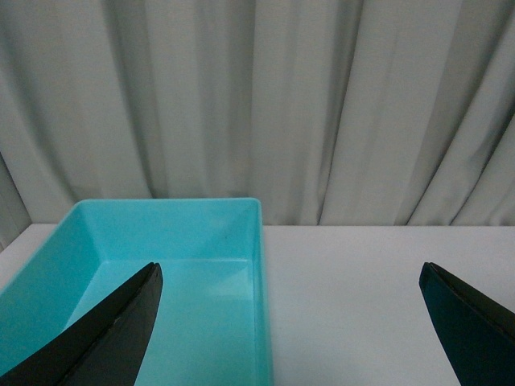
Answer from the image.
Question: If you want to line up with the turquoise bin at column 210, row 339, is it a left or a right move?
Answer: Left.

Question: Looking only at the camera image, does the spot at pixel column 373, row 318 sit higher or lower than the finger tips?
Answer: Lower.

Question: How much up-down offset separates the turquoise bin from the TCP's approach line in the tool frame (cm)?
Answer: Down: 24.8 centimeters.

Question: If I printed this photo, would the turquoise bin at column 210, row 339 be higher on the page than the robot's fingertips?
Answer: No.

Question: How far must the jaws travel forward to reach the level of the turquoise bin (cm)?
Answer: 15.4 centimeters.

